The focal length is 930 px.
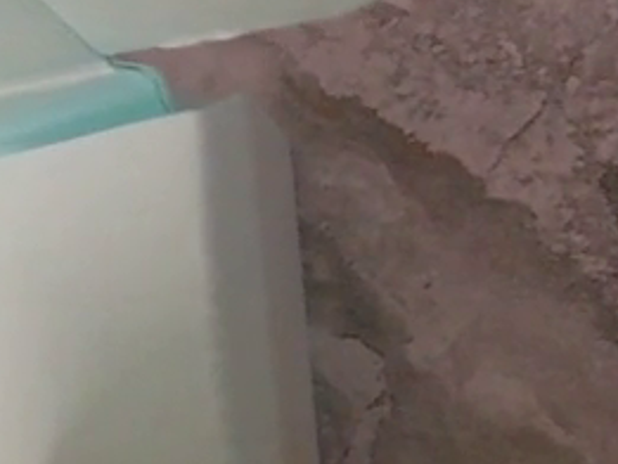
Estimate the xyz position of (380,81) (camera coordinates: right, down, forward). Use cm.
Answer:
(0.9, -1.9, 12.0)

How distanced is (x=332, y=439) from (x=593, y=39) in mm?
59

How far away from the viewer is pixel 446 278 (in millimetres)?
118

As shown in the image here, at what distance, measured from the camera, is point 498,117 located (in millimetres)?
116

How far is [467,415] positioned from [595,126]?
0.124 ft

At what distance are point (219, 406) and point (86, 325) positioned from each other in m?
0.017

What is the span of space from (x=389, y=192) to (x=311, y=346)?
2.2 centimetres

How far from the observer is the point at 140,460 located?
0.300 feet

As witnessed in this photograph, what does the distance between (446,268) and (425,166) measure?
0.013 m

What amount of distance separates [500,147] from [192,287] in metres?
0.046

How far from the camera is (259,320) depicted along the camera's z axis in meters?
0.092

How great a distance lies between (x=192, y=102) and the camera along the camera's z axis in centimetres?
12.8

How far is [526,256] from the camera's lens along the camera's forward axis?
0.376ft

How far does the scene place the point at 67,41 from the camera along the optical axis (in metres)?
0.082

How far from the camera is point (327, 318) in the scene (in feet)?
0.401

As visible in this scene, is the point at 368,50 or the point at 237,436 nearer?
the point at 237,436

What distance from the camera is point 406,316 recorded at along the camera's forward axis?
0.391 feet

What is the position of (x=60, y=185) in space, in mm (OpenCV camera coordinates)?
(-27, -5, 97)

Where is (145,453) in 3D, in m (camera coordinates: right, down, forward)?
(-0.016, 0.022, 0.091)

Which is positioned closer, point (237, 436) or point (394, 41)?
point (237, 436)
